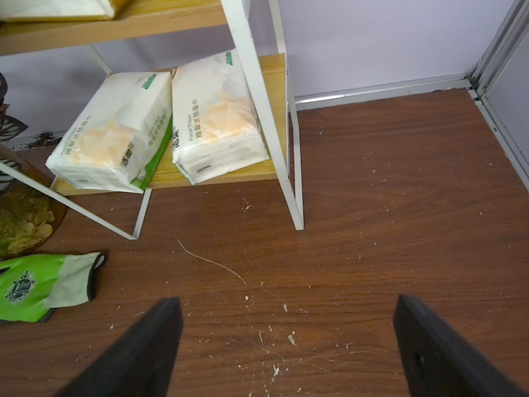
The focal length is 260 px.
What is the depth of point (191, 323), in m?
0.378
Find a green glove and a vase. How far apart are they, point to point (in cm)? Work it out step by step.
Green glove: pixel (29, 285), depth: about 42.7 cm
Vase: pixel (29, 216), depth: about 44.8 cm
Offset across the image: about 10.2 cm
Depth offset = 44.8 - 42.7 = 2.1 cm
Distance = sqrt(offset across the image^2 + depth offset^2) = sqrt(10.2^2 + 2.1^2) = 10.4 cm
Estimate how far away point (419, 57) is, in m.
0.524
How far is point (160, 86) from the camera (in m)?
0.304
